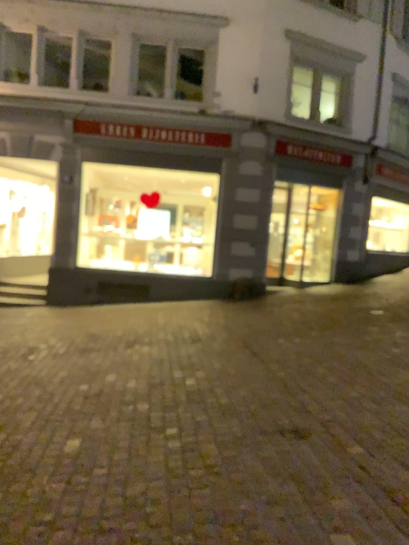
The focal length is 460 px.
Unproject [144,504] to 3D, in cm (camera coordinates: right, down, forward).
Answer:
(-28, 114, 220)

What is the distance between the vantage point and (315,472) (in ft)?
8.00

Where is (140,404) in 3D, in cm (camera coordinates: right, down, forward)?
(-49, 108, 357)

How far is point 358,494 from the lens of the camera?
222 centimetres

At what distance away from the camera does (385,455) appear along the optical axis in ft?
8.57

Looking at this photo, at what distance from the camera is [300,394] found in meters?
3.66

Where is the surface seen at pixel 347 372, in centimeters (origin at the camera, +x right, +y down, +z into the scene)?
(131, 97, 417)

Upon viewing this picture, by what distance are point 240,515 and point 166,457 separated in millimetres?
701

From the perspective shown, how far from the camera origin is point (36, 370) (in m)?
4.66

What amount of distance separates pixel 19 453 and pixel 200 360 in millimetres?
2302

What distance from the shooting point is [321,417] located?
10.5ft

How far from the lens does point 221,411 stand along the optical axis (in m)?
3.36

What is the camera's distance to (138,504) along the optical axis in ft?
7.22

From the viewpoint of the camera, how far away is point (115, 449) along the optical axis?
2.81 m

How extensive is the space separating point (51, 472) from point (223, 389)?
165cm
